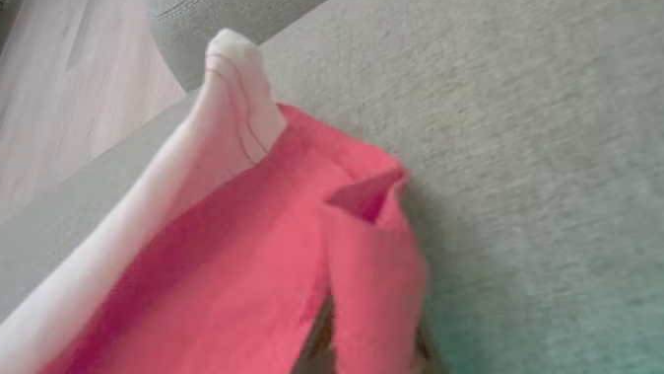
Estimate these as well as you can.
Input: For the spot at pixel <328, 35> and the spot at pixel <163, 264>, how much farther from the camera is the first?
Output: Approximately 43 mm.
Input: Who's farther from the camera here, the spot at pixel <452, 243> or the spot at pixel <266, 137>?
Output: I'd go with the spot at pixel <266, 137>.
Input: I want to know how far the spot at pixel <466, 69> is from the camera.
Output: The spot at pixel <466, 69> sits about 129 mm away.
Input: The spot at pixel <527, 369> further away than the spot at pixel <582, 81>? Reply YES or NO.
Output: NO
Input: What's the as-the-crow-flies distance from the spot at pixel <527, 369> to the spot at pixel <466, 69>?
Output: I'd say 79 mm.
